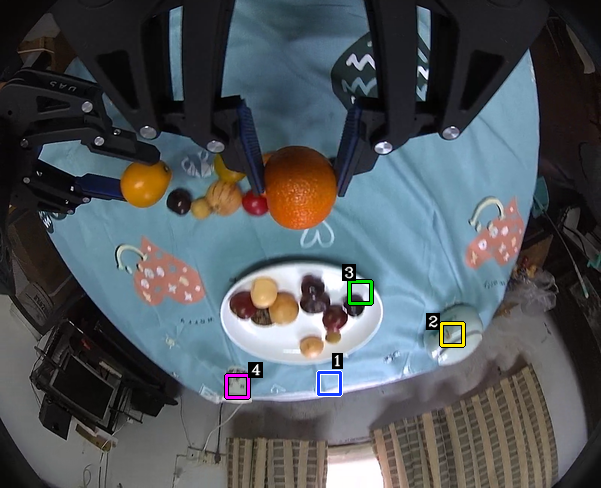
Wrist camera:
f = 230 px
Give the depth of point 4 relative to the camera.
About 444 millimeters.
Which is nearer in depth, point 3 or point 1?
Point 3.
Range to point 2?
About 343 millimeters.
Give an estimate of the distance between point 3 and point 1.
About 358 millimeters.
